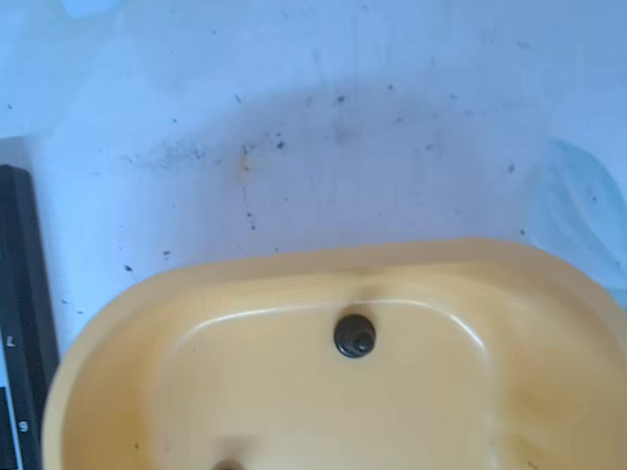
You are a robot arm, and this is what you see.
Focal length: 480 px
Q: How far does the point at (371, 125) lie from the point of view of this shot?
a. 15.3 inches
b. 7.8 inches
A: b. 7.8 inches
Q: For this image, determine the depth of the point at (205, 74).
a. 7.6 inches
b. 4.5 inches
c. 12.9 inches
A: a. 7.6 inches
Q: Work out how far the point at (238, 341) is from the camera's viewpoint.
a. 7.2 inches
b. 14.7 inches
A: a. 7.2 inches
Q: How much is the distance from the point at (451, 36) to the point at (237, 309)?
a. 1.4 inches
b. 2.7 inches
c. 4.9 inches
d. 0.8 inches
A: c. 4.9 inches
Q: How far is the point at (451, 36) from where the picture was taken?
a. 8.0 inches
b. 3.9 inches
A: a. 8.0 inches
